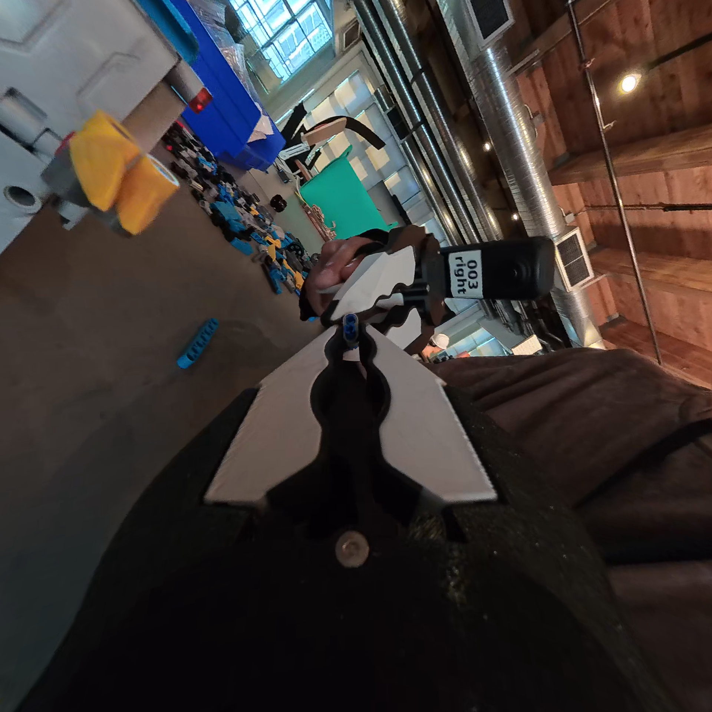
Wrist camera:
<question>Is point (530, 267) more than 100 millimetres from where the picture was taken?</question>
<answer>Yes.</answer>
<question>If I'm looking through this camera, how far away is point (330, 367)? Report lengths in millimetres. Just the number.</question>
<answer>104</answer>
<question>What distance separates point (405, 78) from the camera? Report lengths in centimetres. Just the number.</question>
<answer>455.2</answer>
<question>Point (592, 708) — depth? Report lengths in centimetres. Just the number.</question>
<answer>3.7</answer>
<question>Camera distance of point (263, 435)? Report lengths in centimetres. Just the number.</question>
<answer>7.8</answer>
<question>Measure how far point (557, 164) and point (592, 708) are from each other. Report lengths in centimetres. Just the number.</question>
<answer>493.9</answer>
